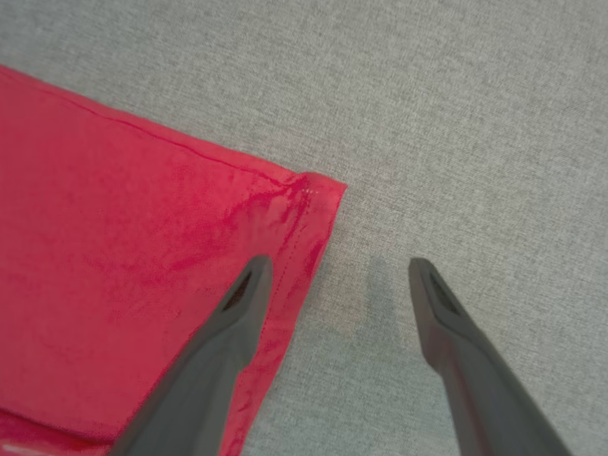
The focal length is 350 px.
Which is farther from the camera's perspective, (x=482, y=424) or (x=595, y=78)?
(x=595, y=78)

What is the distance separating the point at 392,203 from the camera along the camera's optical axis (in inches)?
6.25

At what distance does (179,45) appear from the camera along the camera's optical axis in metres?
0.16

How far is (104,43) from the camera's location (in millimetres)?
161

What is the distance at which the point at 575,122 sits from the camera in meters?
0.16

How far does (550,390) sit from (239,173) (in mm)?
184

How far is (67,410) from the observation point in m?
0.16

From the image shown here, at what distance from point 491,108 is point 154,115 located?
0.16m

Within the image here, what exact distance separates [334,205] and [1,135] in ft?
0.50

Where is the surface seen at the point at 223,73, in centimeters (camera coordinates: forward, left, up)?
(16.0, 3.7, 7.0)

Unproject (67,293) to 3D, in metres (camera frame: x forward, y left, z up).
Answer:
(0.159, 0.106, -0.030)

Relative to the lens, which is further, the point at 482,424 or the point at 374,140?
the point at 374,140

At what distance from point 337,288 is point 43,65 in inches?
6.63

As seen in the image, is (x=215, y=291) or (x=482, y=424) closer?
(x=482, y=424)

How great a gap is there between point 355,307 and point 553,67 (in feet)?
0.51

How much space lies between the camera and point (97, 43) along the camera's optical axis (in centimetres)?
16.1

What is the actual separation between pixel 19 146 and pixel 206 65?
0.09 meters

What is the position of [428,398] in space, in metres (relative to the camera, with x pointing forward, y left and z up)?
(0.160, -0.059, -0.082)

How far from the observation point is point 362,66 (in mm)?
161

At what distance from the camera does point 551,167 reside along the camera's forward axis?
16.0cm

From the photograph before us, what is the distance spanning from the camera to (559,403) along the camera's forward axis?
6.30 inches
